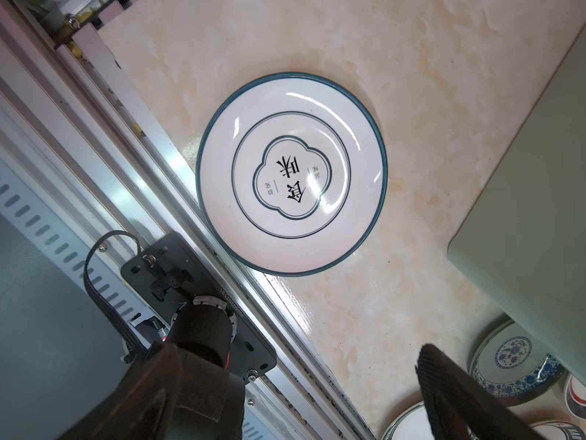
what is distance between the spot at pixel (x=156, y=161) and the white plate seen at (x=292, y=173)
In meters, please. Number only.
0.134

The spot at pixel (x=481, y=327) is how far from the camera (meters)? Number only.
0.329

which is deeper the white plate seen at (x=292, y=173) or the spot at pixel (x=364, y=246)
spot at pixel (x=364, y=246)

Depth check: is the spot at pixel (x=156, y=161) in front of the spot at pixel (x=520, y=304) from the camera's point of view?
no

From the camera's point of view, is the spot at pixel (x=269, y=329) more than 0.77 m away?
no

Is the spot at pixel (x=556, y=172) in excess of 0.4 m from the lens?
no

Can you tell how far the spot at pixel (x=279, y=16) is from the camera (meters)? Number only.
0.206

